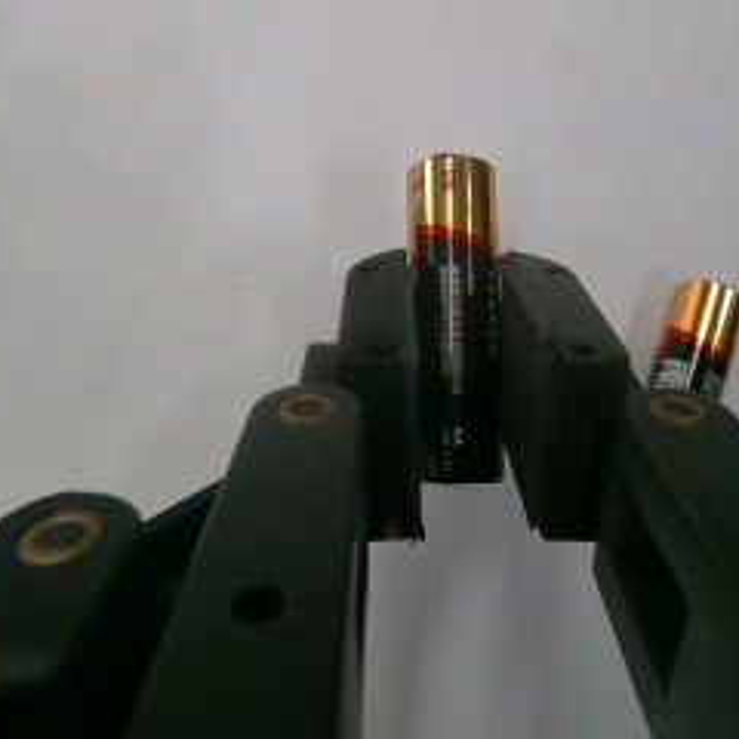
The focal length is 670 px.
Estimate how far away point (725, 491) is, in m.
0.064
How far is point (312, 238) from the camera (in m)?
0.136
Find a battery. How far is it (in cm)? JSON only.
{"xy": [451, 177], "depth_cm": 10.5}
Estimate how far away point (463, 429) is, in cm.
10.2
